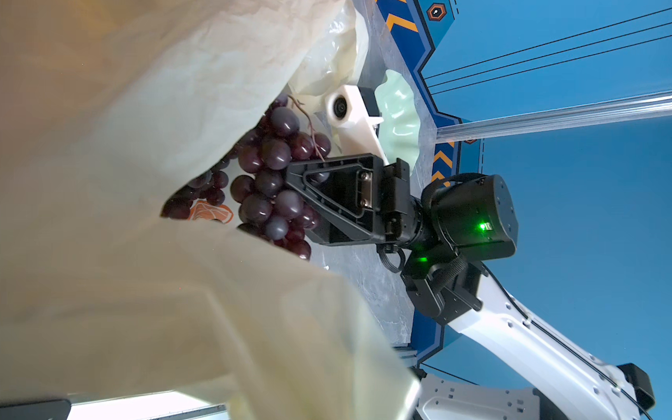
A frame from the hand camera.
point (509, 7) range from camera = 56.9 centimetres
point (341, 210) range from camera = 18.2 centimetres
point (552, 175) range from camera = 77.9 centimetres
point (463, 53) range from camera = 69.8 centimetres
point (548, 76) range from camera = 69.5 centimetres
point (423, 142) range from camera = 86.0 centimetres
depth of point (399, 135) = 65.7 centimetres
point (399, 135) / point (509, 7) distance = 35.4 centimetres
